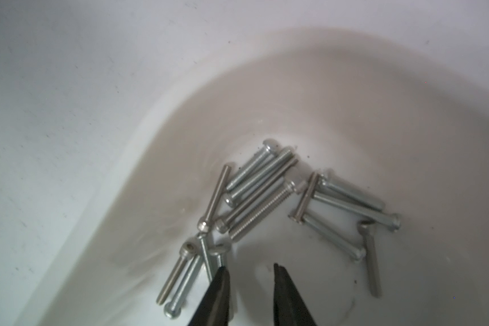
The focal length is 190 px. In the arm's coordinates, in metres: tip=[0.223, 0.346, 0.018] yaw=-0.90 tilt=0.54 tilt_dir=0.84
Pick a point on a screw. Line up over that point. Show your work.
Screw: pixel (294, 184)
Going straight down, the gripper lands at: (249, 268)
Gap right in the image ≈ 0.025 m
Gap up in the image ≈ 0.044 m
Image right, in the arm's axes = (cos(yaw), sin(yaw)) = (cos(-0.90), sin(-0.90)) = (0.622, -0.783)
Image up, in the arm's axes = (-sin(yaw), cos(yaw)) = (0.783, 0.622)
Move = gap right × image right + gap up × image up = 0.025 × (0.622, -0.783) + 0.044 × (0.783, 0.622) = (0.050, 0.008) m
Target = tip + move = (0.223, 0.346) + (0.050, 0.008) = (0.273, 0.354) m
Distance to move = √(0.050² + 0.008²) = 0.051 m
Lined up before moving (within 0.02 m)? 0.051 ≥ 0.02, so no
